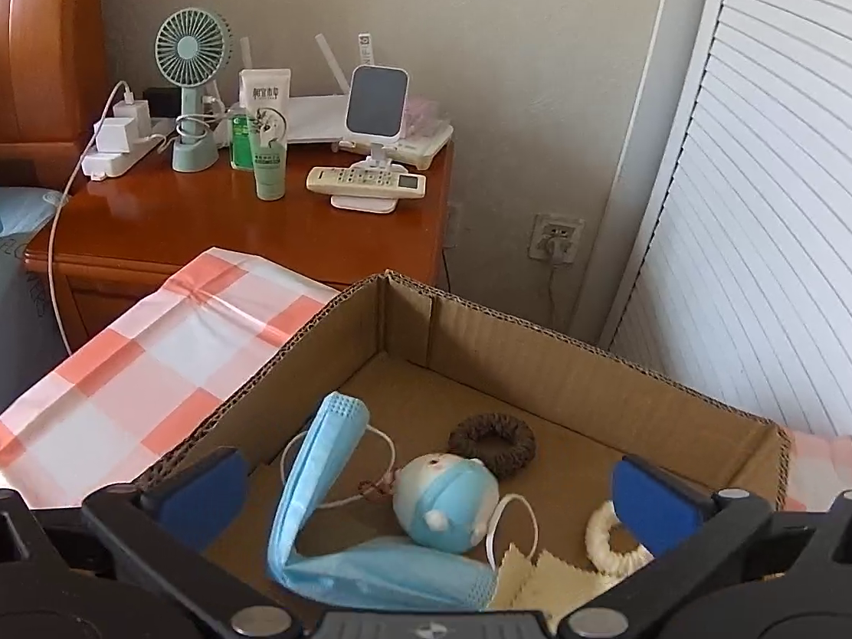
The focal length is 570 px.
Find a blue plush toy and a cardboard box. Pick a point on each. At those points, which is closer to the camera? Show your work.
Blue plush toy: at (447, 503), depth: about 24.2 cm
Cardboard box: at (574, 365), depth: about 31.0 cm
Compare the depths: 24.2 < 31.0
Closer to the camera: blue plush toy
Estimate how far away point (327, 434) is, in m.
0.244
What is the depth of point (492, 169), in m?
0.908
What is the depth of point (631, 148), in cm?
83.9
